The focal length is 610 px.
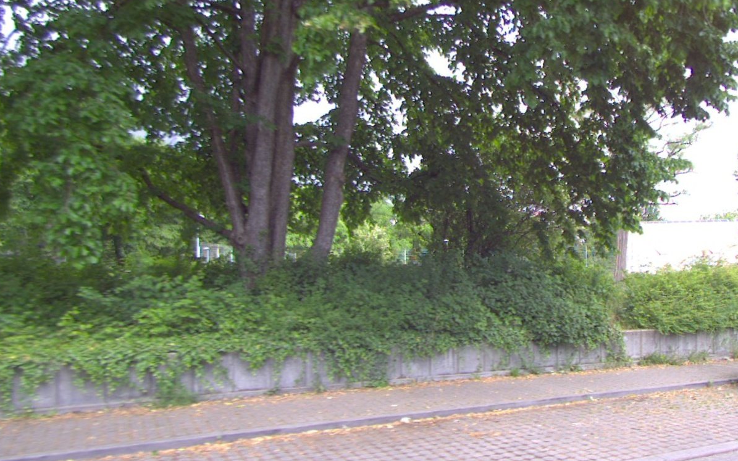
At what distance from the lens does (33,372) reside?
598 cm

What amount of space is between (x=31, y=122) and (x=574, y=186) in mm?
7897

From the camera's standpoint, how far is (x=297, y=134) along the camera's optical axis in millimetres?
12390

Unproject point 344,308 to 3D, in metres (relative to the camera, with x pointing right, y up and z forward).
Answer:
(-0.31, -1.00, 8.11)

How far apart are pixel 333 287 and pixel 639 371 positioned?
14.2 ft

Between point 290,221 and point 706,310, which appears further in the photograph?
point 290,221

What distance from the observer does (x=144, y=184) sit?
13.1 metres

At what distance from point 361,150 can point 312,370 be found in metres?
6.85

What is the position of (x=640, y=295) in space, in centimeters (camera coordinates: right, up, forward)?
(462, -106, 983)

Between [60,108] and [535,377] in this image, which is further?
[535,377]

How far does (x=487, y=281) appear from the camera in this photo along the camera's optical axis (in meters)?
9.08

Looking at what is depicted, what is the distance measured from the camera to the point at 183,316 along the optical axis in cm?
698

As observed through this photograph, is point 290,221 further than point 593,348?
Yes

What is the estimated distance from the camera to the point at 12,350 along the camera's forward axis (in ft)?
20.0

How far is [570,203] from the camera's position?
12.0 meters

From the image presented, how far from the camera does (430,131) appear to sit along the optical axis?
10715 mm

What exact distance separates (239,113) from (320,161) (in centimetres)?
217

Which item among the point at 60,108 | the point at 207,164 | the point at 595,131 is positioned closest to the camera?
the point at 60,108

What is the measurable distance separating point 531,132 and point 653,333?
4.18 metres

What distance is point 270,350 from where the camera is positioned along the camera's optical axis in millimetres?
6925

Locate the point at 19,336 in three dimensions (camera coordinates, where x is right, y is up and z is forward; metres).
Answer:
(-3.38, -1.01, 6.32)

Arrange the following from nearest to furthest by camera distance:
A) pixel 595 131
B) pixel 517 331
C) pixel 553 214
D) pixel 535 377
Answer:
pixel 535 377 < pixel 517 331 < pixel 595 131 < pixel 553 214

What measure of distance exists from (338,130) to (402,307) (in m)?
3.32
